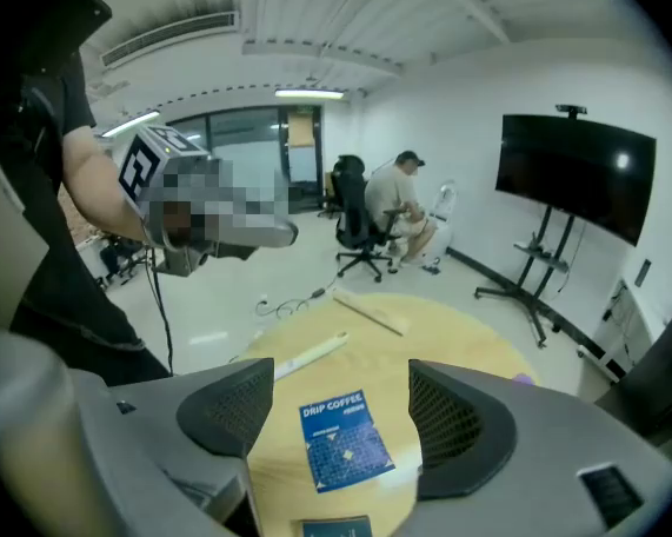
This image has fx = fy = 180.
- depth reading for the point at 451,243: 9.8 ft
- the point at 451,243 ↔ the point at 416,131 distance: 8.0 ft
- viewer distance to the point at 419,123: 9.4 ft
